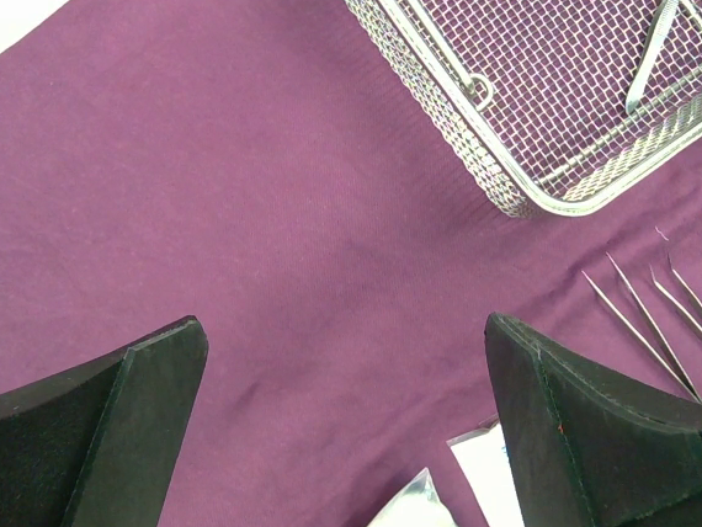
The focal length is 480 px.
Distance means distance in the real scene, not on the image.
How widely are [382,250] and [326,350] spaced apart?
0.212 feet

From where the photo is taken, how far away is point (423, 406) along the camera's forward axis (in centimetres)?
27.3

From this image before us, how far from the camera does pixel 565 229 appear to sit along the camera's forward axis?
0.894 feet

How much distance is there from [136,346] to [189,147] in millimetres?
188

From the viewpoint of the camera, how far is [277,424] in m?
0.27

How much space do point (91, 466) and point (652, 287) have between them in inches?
11.37

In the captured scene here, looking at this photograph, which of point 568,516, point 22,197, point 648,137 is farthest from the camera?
point 22,197

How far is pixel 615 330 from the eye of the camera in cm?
27.2

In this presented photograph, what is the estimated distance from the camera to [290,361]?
0.27 m

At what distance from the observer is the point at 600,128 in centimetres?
27.2

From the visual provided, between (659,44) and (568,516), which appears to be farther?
(659,44)

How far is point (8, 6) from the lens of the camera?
0.28 metres

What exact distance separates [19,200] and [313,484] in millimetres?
231

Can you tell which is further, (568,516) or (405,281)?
(405,281)

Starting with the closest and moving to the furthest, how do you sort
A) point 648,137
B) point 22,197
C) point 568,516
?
point 568,516
point 648,137
point 22,197

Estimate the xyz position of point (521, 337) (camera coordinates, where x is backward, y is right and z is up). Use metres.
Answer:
(-0.118, 0.042, -0.019)

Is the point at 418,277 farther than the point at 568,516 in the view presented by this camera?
Yes

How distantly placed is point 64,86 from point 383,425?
26.3 centimetres

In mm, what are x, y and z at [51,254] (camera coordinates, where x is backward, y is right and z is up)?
(-276, -169, 5)

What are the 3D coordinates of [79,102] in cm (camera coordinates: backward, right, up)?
(-27.6, -15.3, 9.1)

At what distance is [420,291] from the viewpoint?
0.897 feet

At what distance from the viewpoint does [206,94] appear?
0.28 meters

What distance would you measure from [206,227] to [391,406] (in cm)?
14.6
